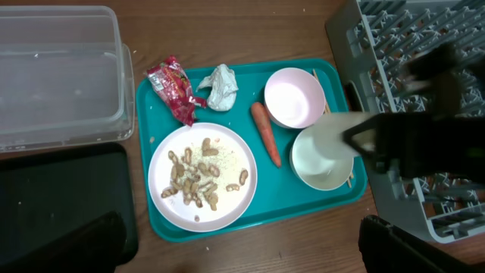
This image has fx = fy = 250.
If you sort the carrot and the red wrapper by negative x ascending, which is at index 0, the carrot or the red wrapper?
the carrot

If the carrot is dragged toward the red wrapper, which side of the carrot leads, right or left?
left

